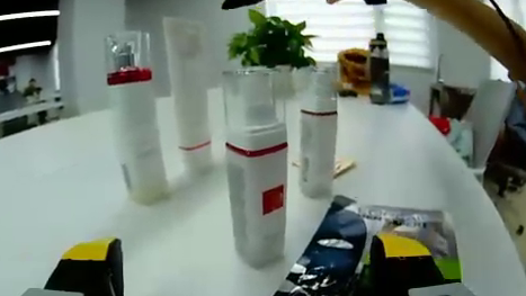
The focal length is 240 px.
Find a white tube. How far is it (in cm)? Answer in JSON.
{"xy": [187, 101], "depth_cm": 26.3}
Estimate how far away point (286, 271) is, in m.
0.134
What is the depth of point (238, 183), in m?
0.128
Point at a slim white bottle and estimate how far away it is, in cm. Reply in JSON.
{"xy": [320, 134], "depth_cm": 20.0}
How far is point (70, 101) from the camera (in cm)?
220.1
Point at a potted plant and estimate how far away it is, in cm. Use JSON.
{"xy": [271, 40], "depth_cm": 88.0}
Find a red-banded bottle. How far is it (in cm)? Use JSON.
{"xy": [257, 173], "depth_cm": 12.0}
